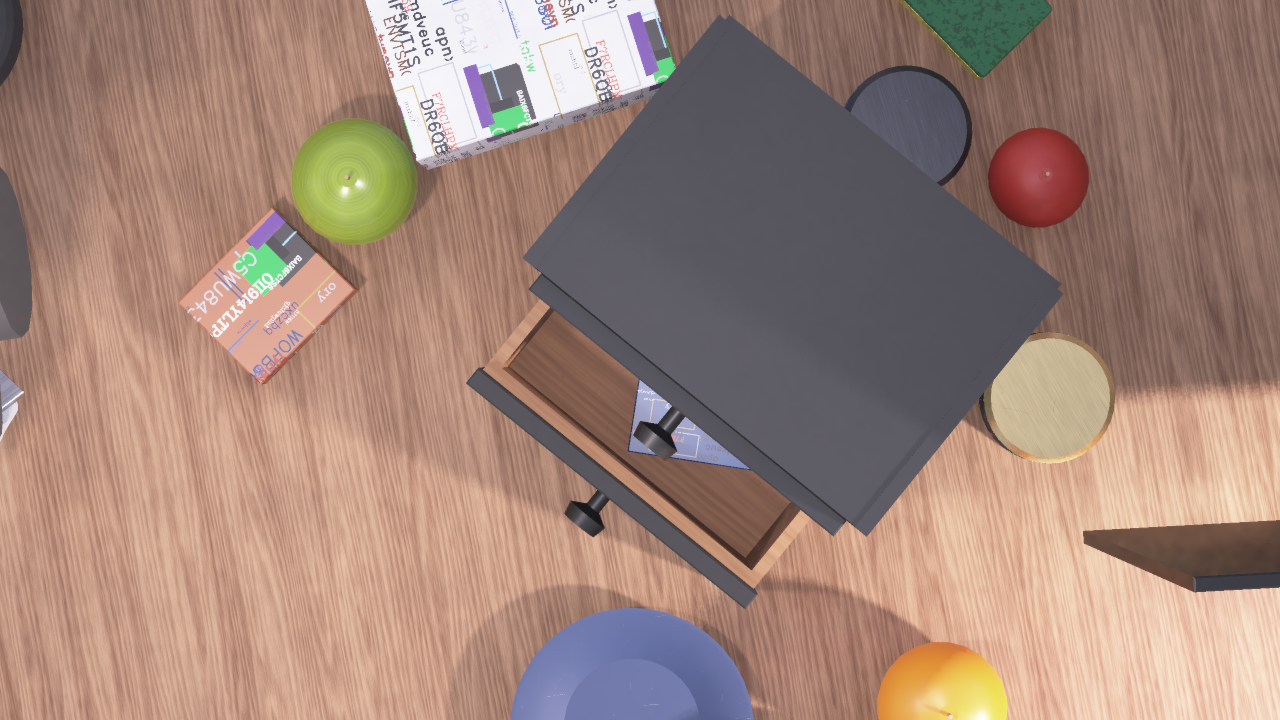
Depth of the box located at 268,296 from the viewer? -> 1.76 m
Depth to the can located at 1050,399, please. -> 1.76 m
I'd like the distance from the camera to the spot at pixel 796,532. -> 1.68 m
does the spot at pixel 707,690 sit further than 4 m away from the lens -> no
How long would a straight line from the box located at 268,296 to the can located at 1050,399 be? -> 0.51 m
